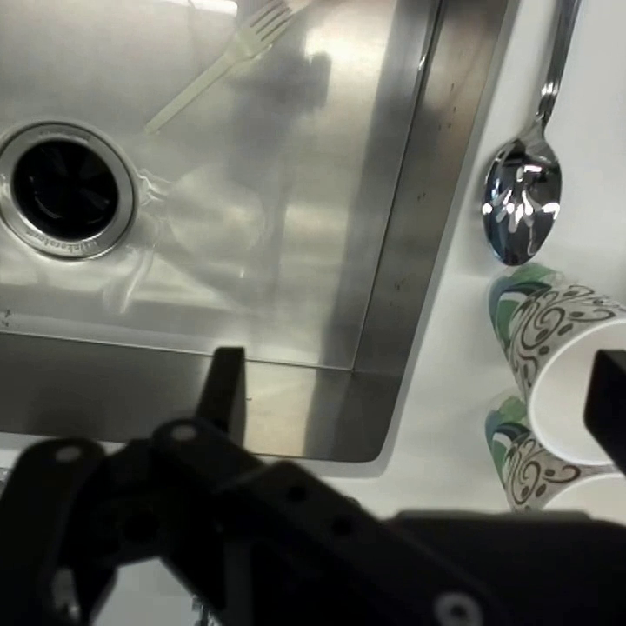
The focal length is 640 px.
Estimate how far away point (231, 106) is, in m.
0.529
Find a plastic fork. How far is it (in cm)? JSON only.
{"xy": [255, 36], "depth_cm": 50.5}
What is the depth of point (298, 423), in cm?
55.5
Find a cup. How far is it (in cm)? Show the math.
Position in the image: (560, 322)
Opposite edges: (540, 442), (611, 298)
Apparent size = sqrt((611 - 540)^2 + (442 - 298)^2) = 161 px
True size ≈ 8.6 cm
Distance from the camera = focal length * true size / apparent size = 640 * 8.6 / 161 = 34.2 cm
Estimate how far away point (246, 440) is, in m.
0.526
